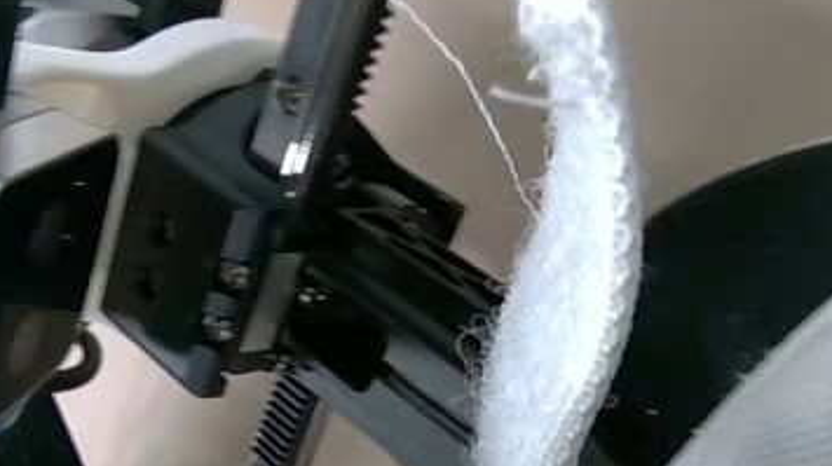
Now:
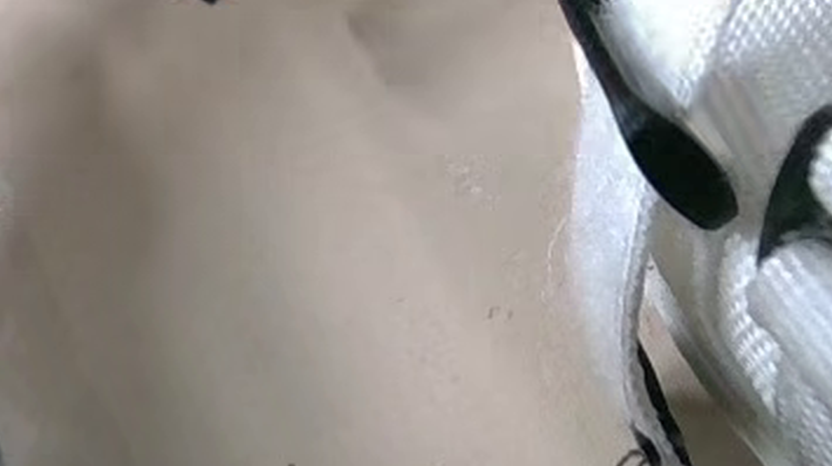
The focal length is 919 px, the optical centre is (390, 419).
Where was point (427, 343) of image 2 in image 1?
out of view
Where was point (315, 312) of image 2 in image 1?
out of view
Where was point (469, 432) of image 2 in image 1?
out of view
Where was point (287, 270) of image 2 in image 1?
out of view
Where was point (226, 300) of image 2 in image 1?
out of view
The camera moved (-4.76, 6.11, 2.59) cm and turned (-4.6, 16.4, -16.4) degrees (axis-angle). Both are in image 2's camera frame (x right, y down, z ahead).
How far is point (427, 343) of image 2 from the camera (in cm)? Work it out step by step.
Same point in image 1: out of view, so can't triangulate
Estimated depth ≈ 15.2 cm
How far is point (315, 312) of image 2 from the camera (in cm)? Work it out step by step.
Same point in image 1: out of view, so can't triangulate
Estimated depth ≈ 16.6 cm
